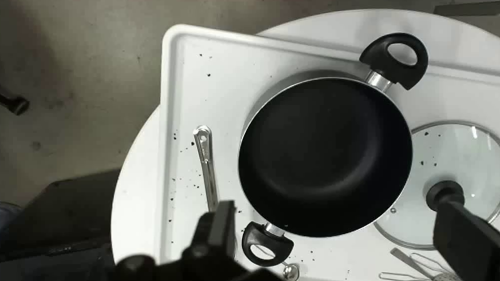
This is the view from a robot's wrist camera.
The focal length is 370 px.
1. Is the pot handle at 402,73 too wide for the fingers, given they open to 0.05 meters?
yes
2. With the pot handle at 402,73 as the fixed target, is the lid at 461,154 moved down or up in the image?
up
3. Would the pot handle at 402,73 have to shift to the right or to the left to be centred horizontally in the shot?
left
